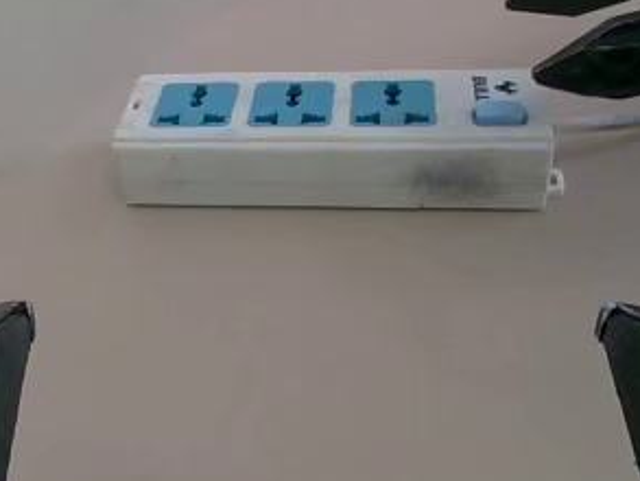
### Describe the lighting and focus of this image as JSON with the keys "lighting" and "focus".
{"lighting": "soft and fairly dim", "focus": "slightly soft"}

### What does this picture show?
A white power strip with three blue sockets and a blue switch lies on a plain, pale surface, with dark gripper parts visible at the edges of the view.

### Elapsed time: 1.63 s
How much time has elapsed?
1.63 s

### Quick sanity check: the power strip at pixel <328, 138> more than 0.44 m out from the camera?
no

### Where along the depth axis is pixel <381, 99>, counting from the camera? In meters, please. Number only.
0.357

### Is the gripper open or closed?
The gripper looks open, with its two fingers wide apart at the left and right edges.

